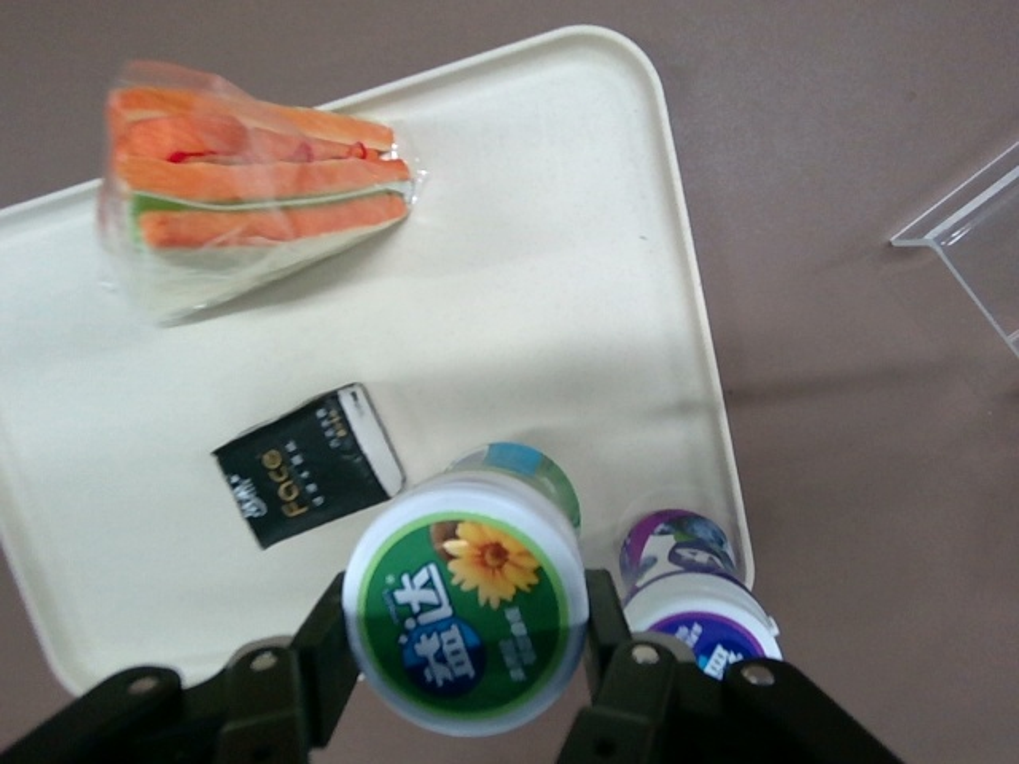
Using a depth slice that isolates whichever of the green gum at (464, 594) and the purple-lidded bottle at (707, 624) is nearer, would the slice contain the purple-lidded bottle at (707, 624)?
=> no
Which direction, left or right from the camera's perspective, does the green gum at (464, 594) travel if someone pushes it directly toward the black packet at (308, 462)?
=> left
To grab the black packet at (308, 462) from the side while staying clear of the green gum at (464, 594), approach from its right or left side, camera's view?
=> left
Which half of the photo would you search to find the wrapped sandwich at (255, 175), right or left?
=> left
The wrapped sandwich at (255, 175) never gets reached by a sideways scan starting at the image centre if the scan goes which way, right or left?
=> right
Moving the wrapped sandwich at (255, 175) and the green gum at (464, 594) only sideways so that one eclipses the other as seen from the camera, which does the eclipsing, the green gum at (464, 594) or the wrapped sandwich at (255, 175)?
=> the green gum
